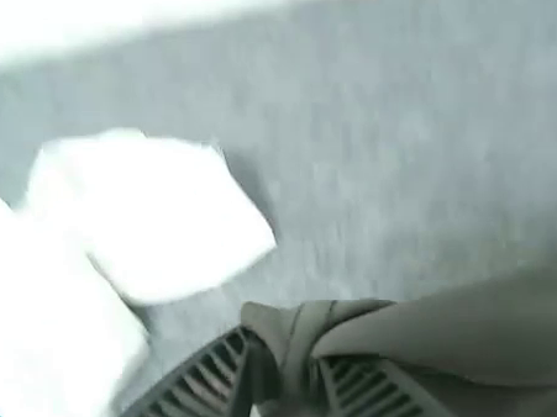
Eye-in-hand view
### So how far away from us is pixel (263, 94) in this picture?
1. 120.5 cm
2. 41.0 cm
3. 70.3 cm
2

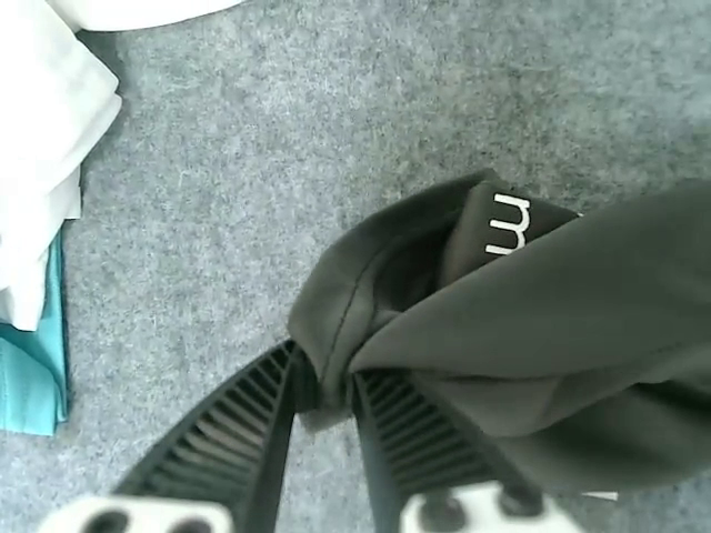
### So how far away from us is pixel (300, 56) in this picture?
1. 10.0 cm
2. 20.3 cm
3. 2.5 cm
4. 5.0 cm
2

